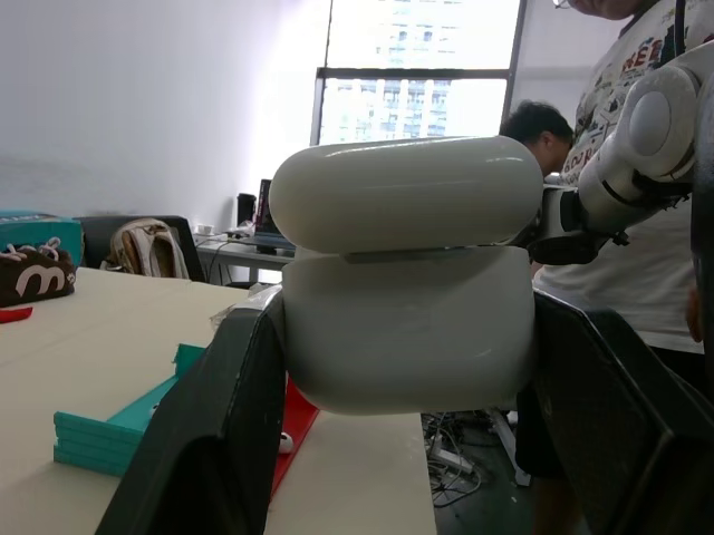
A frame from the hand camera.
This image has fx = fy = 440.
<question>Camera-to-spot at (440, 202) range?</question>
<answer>3.0 in</answer>
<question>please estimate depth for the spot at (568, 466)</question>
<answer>3.0 in</answer>
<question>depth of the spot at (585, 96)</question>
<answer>34.4 in</answer>
